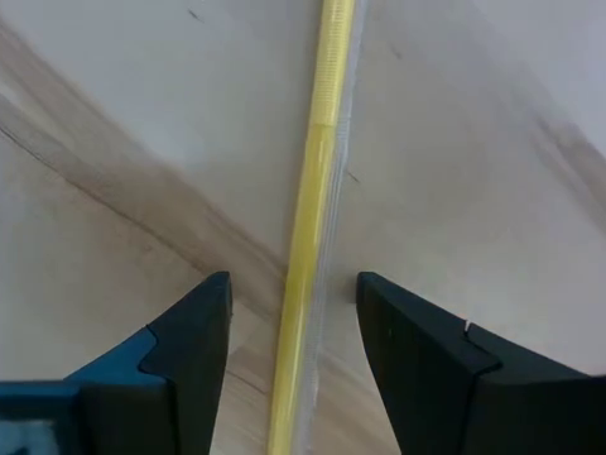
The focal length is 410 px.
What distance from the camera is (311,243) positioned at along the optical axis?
0.339 ft

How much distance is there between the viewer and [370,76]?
95mm

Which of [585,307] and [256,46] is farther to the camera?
[585,307]

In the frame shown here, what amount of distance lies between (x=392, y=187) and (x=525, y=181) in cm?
3.4

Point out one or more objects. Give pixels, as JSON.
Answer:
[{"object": "clear wrapper", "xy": [320, 177]}]

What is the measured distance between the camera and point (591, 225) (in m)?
0.113

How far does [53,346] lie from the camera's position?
0.101 metres

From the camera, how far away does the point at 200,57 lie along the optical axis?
0.290 feet

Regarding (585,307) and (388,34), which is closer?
(388,34)

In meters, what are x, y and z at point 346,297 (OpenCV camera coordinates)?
(0.011, 0.018, 0.109)

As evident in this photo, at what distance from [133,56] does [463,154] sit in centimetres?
8.0

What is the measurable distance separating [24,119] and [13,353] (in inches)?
2.37

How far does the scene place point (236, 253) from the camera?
3.99 inches

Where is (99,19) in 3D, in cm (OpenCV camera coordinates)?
(-4.3, -4.4, 8.3)

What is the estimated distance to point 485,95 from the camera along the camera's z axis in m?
0.100

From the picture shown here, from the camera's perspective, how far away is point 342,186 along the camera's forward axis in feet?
0.330

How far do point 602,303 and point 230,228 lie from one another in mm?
104
